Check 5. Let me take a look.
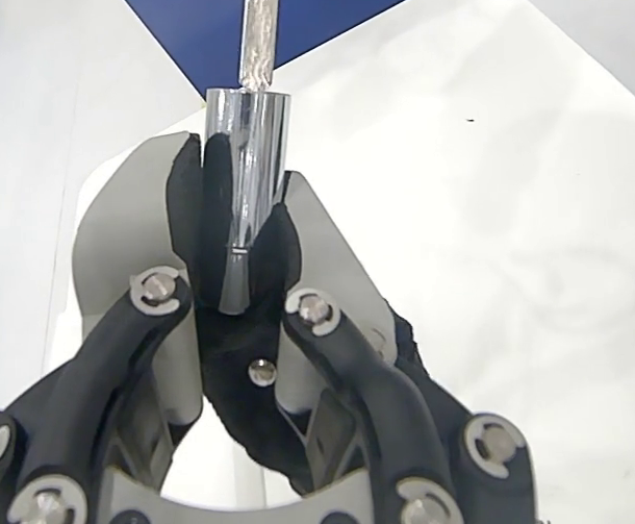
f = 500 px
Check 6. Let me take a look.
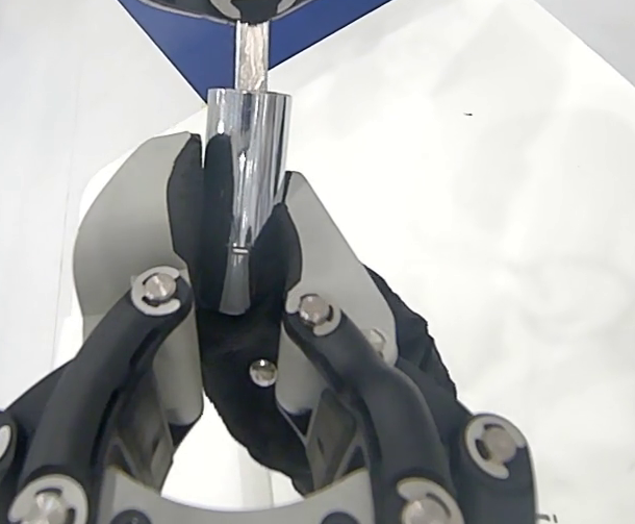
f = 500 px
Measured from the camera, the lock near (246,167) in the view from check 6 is one hundred five millimetres away.
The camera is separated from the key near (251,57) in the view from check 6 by one hundred eleven millimetres.
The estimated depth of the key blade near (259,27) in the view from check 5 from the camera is one hundred seven millimetres.
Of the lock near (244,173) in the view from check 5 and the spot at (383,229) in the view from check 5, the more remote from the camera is the spot at (383,229) in the view from check 5.
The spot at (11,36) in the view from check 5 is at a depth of two thousand seven hundred sixty-one millimetres.
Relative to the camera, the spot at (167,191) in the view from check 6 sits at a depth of one hundred millimetres.
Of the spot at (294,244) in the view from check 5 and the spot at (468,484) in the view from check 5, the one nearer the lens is the spot at (468,484) in the view from check 5.
